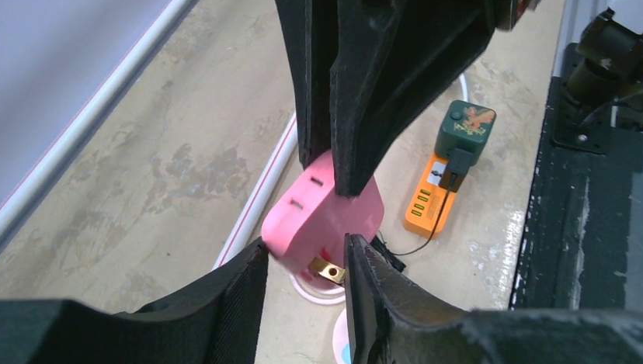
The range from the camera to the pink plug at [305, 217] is 5.1 inches.
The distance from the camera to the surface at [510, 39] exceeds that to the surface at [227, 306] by 19.0 inches.
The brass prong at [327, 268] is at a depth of 5.9 inches.
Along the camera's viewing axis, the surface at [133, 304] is 17.8 inches out.
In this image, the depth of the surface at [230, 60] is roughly 25.0 inches.
